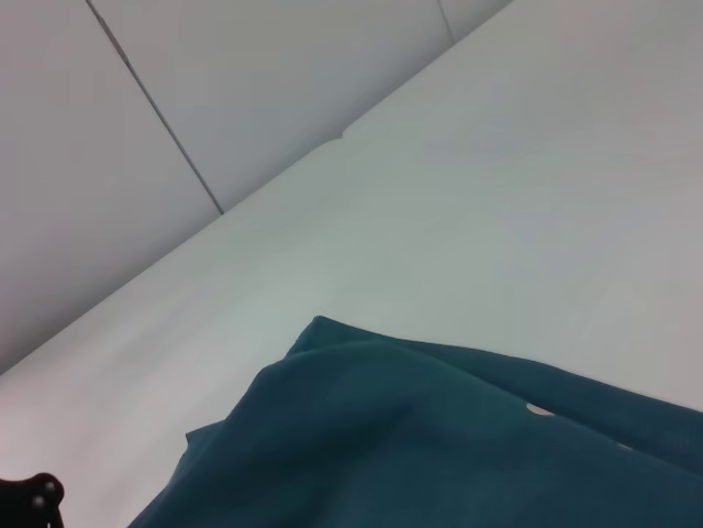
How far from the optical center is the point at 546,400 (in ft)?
1.006

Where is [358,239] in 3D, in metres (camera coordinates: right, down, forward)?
(0.001, -0.023, 0.543)

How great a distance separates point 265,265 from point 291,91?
0.879 feet

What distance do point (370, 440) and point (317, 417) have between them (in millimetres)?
35

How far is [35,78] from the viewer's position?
61.3 centimetres

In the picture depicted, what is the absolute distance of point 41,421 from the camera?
0.532 metres

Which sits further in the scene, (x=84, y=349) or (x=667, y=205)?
(x=84, y=349)

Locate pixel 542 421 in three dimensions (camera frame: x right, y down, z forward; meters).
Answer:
(0.082, 0.069, 0.298)

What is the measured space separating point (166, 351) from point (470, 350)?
0.276 metres

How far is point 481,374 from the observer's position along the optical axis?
0.332 meters

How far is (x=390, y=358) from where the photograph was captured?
36.3 cm

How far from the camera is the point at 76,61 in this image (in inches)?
24.78

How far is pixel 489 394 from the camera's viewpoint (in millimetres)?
317

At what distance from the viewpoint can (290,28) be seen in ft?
2.438

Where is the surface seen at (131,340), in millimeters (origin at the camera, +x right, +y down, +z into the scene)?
(-196, 63, 578)

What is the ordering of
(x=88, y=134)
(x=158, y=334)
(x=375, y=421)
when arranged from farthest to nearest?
(x=88, y=134), (x=158, y=334), (x=375, y=421)

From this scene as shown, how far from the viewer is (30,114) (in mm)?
618

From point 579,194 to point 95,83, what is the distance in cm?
46.2

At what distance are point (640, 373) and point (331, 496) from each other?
15.4 cm

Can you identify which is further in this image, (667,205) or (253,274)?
(253,274)

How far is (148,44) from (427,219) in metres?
0.350

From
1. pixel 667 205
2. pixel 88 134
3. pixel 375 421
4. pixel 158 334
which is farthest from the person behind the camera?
pixel 88 134
